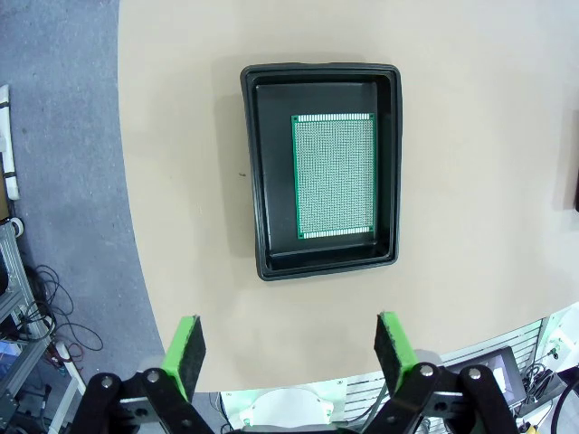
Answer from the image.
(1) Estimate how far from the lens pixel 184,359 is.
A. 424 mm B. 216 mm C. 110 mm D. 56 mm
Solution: C
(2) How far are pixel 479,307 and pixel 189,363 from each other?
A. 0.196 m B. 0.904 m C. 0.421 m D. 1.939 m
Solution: C
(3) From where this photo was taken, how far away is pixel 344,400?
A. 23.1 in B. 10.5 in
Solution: A
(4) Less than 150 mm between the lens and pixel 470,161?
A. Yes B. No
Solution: B
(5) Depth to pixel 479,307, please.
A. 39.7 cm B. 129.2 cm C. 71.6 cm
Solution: A
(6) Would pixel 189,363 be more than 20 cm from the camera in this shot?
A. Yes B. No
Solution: B
